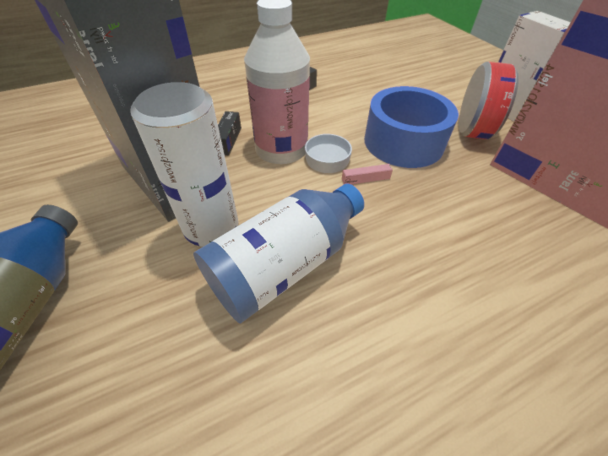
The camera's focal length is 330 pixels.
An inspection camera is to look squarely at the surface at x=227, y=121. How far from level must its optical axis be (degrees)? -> 90
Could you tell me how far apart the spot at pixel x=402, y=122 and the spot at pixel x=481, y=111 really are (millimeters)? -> 97
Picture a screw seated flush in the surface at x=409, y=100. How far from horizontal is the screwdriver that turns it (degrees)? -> 0
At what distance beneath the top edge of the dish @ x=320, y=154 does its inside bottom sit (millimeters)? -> 13
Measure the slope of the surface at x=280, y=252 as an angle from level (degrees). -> 38
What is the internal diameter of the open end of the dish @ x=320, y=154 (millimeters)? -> 51
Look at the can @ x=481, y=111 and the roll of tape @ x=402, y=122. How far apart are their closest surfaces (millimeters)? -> 19
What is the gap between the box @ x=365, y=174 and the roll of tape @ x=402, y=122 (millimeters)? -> 17
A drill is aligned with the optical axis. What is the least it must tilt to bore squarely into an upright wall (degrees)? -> 50
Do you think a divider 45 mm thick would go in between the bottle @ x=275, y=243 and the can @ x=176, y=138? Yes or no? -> no
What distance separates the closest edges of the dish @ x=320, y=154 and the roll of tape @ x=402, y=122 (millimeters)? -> 27
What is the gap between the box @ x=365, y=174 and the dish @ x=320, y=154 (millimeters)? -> 11
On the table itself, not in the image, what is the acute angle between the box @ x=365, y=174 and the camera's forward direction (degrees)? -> 77
